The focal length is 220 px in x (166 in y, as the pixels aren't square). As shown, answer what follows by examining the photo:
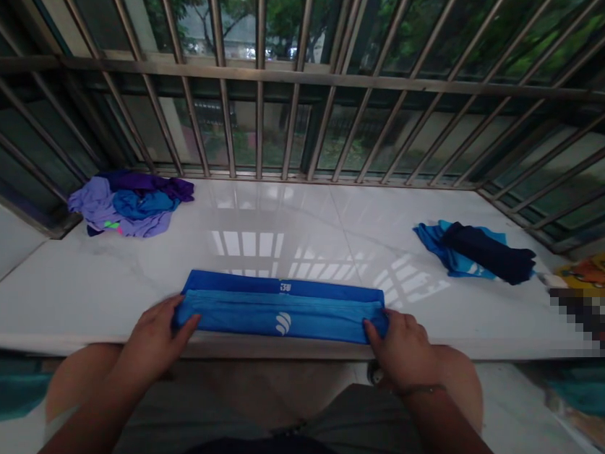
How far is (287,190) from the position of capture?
0.956 m

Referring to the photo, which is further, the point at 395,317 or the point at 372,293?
the point at 372,293

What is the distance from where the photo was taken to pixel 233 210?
1.064 m

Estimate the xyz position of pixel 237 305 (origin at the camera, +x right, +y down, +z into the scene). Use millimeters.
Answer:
(-138, 216, 464)

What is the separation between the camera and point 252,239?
1.331 m

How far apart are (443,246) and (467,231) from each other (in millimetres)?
108

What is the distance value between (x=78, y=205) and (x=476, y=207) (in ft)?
4.625

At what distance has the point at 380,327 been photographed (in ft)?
1.580

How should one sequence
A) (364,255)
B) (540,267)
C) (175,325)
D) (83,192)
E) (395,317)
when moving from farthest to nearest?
(364,255) > (540,267) > (83,192) > (395,317) > (175,325)

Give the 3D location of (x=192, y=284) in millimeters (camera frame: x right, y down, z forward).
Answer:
(-248, 170, 483)

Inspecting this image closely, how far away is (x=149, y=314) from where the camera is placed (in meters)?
0.385

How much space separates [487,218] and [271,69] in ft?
3.503

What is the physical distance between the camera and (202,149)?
740 mm

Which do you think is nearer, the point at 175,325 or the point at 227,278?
the point at 175,325

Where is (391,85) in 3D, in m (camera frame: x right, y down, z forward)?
(0.234, -0.505, 0.613)

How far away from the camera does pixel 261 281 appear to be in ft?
1.687

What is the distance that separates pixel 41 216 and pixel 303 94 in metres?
0.853

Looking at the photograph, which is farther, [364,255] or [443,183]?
[364,255]

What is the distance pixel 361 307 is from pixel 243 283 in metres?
0.264

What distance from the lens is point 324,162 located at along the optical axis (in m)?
1.190

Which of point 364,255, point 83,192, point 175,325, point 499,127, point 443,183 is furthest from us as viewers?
point 364,255

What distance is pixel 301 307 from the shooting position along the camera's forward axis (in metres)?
0.486

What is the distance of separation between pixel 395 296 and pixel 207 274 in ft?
5.112
